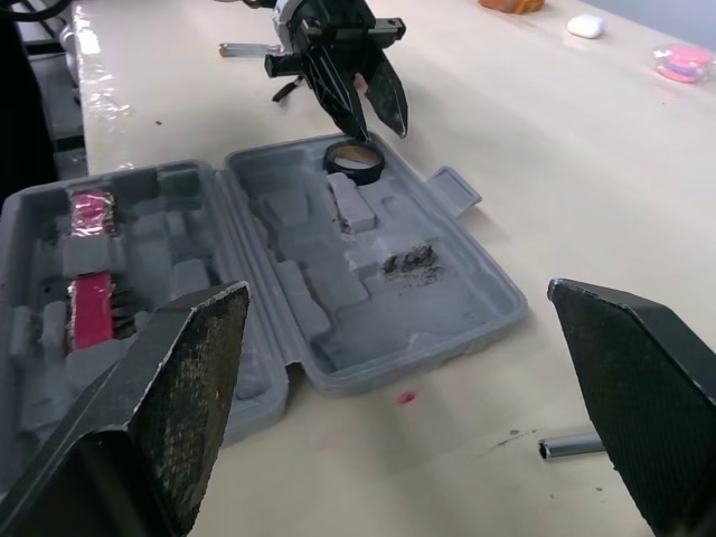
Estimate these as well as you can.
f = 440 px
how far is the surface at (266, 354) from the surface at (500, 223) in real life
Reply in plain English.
Looks like 19.8 cm.

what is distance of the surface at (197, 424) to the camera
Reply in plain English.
Maybe 7.1 cm.

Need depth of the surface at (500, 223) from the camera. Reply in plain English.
Looks like 31.6 cm.

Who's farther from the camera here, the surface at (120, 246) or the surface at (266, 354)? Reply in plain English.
The surface at (120, 246) is further away.

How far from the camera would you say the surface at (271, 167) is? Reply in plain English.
Depth: 31.6 cm.

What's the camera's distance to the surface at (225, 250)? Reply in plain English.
It's about 24.8 cm away.

